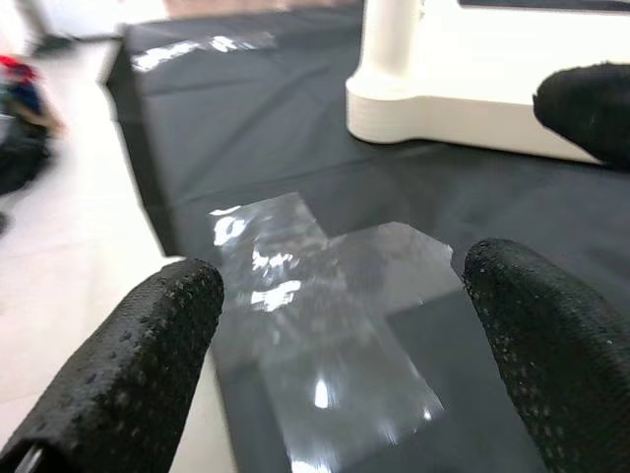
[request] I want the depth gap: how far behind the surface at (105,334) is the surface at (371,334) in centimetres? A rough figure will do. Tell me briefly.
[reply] 10cm, approximately.
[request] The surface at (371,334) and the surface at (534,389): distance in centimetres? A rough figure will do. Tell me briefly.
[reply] Around 10cm.
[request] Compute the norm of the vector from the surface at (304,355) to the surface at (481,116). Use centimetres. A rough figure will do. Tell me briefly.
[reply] Estimated: 21cm.
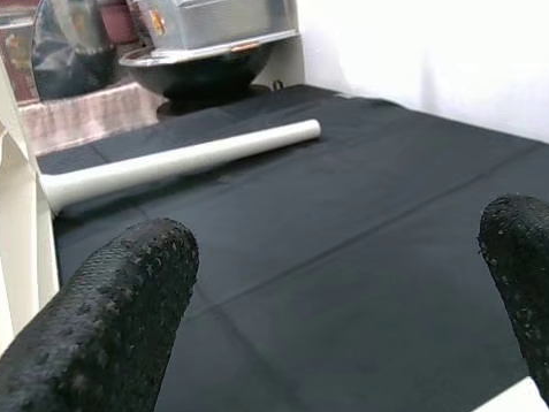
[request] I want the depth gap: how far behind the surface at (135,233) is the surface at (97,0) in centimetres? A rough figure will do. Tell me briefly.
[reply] 123cm, approximately.
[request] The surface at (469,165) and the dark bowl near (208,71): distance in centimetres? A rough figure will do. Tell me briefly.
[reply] Around 65cm.
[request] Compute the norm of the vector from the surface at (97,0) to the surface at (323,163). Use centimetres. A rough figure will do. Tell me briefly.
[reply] Estimated: 104cm.
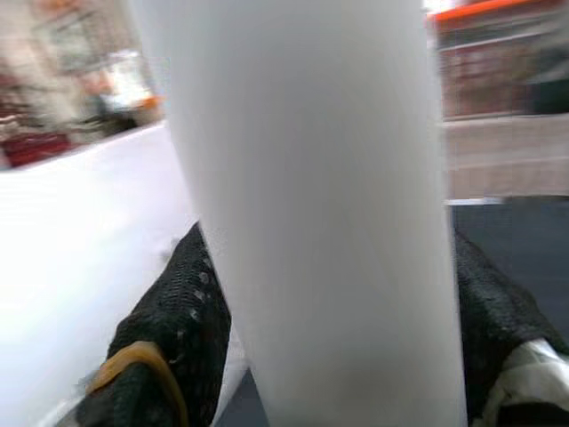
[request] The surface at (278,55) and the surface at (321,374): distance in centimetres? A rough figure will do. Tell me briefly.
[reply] Around 5cm.
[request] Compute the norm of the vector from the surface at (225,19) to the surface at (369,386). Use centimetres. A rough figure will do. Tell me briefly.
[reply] Estimated: 6cm.
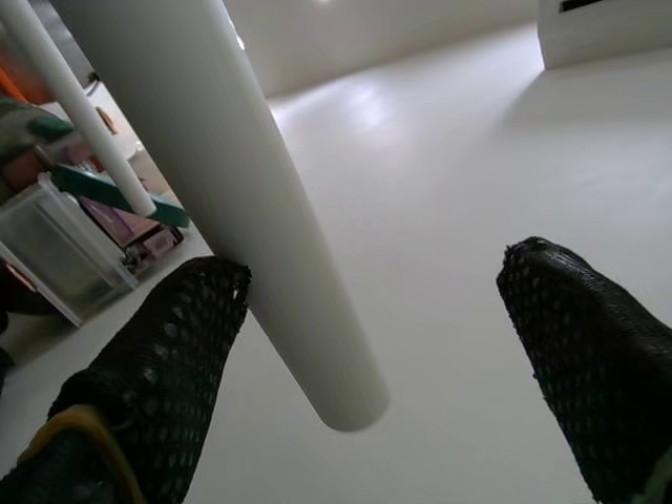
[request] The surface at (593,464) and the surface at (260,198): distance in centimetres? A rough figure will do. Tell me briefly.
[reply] Around 8cm.
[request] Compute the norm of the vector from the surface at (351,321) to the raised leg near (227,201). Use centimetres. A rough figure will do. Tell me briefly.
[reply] Estimated: 5cm.
